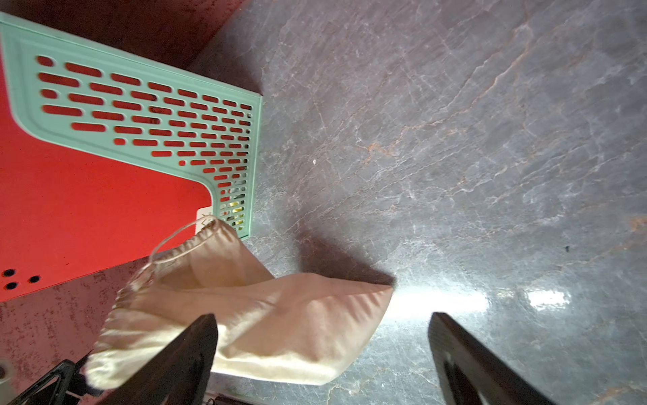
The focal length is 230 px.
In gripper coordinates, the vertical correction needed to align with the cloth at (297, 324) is 158 millimeters down.
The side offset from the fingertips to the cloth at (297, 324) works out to 28 millimeters to the left.
